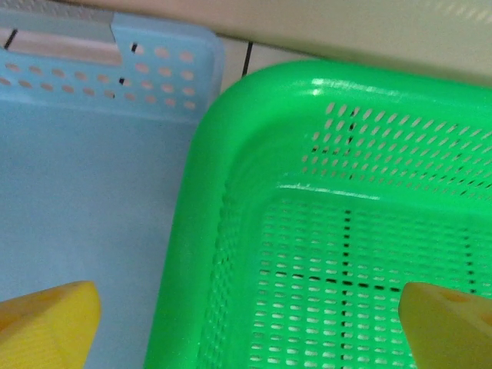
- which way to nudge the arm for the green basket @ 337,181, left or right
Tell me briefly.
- The green basket @ 337,181 lies to the gripper's right.
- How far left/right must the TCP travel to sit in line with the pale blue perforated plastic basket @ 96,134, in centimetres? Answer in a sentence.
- The left/right gap between the gripper fingers and the pale blue perforated plastic basket @ 96,134 measures 11.3 cm left.
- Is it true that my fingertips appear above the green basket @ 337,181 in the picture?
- No.
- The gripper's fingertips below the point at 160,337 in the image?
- No.
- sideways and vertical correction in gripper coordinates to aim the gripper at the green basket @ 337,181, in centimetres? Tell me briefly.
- Go 6.6 cm right and 2.4 cm down.
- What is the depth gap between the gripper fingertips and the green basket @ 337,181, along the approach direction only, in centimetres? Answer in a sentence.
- Along where the gripper points, the separation between its tips and the green basket @ 337,181 is 13.5 cm.
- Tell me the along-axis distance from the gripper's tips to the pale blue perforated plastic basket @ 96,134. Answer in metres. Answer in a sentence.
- The fingertips would come level with the pale blue perforated plastic basket @ 96,134 after a forward move of 0.150 m.
